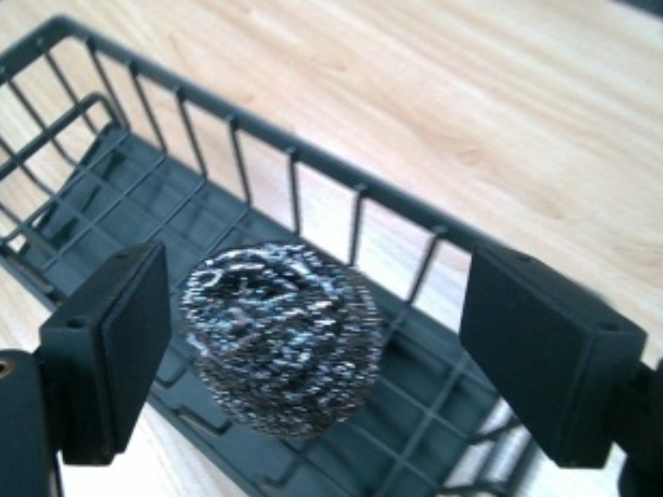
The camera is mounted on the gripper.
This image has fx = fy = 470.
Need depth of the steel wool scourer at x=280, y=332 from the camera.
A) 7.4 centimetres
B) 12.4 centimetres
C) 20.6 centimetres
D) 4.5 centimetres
B) 12.4 centimetres

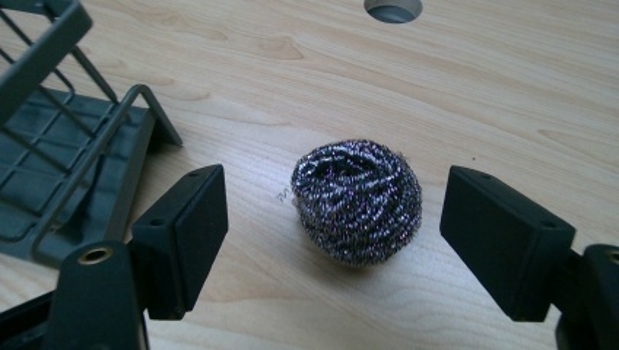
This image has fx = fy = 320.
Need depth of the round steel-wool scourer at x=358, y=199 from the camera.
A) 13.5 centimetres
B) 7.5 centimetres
A) 13.5 centimetres

